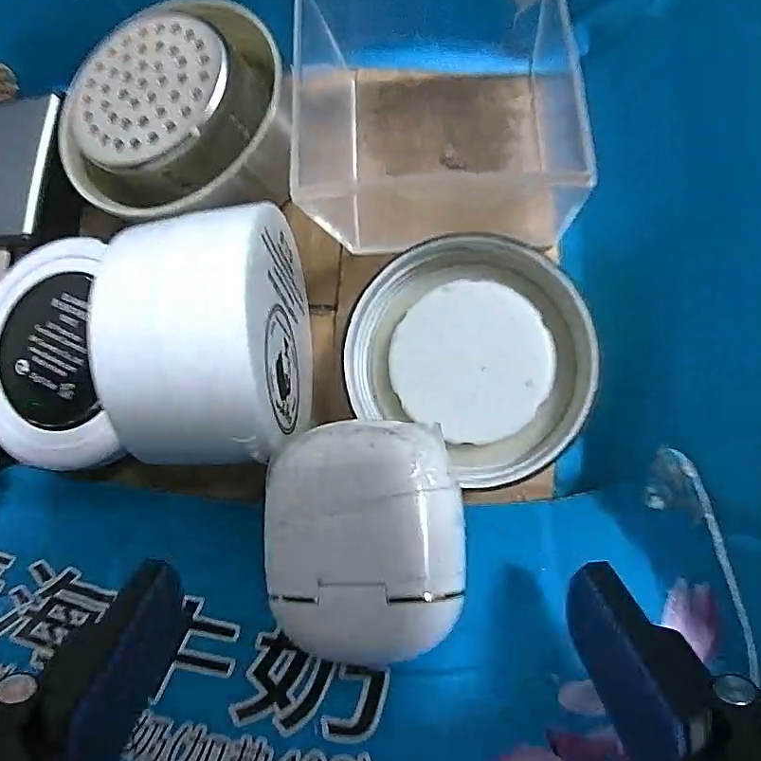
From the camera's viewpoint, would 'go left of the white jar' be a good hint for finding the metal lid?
No.
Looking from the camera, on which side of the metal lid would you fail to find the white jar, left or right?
Right.
